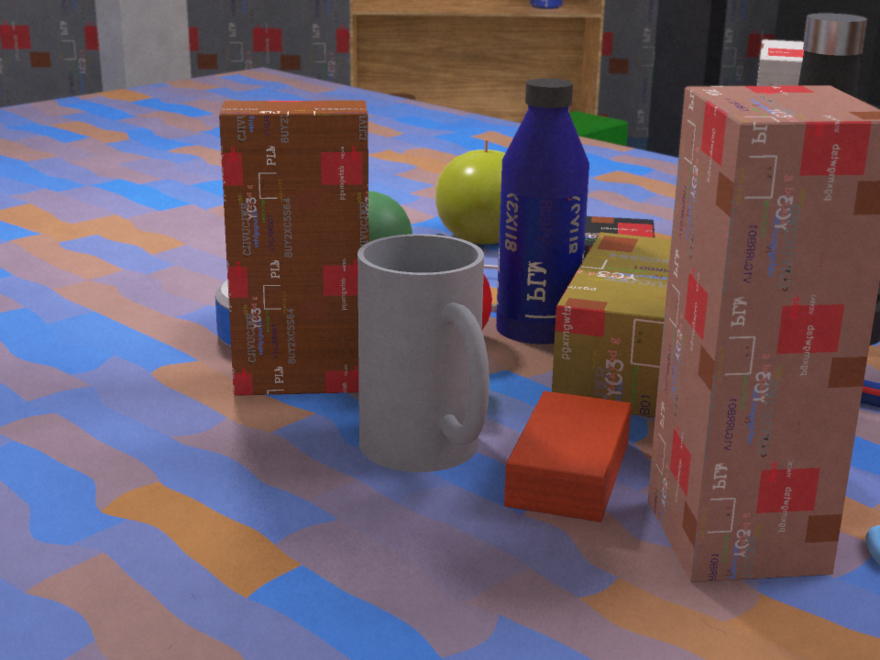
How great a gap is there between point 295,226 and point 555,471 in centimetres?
21.3

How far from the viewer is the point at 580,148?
799 millimetres

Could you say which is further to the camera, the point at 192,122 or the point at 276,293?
the point at 192,122

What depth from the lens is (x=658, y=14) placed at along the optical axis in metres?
3.612

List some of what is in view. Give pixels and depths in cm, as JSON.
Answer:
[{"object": "bottle", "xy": [541, 214], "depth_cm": 79.6}]

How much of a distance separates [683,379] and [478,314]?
12.6cm

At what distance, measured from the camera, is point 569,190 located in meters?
0.793

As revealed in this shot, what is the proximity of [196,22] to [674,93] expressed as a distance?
1.631m

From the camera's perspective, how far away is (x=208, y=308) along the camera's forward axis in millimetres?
881

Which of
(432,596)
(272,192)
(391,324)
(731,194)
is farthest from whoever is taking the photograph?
(272,192)

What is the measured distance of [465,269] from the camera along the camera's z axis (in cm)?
63.1

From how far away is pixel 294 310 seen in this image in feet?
2.396

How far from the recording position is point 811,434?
0.548 m

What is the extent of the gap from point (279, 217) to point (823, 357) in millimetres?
319

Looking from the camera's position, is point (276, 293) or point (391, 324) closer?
point (391, 324)

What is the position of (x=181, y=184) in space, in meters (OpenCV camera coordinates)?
(-0.245, -0.138, 1.177)

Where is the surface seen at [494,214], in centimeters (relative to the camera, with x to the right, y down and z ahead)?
(4.3, -9.2, 98.3)

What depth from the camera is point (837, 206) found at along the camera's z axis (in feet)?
1.667
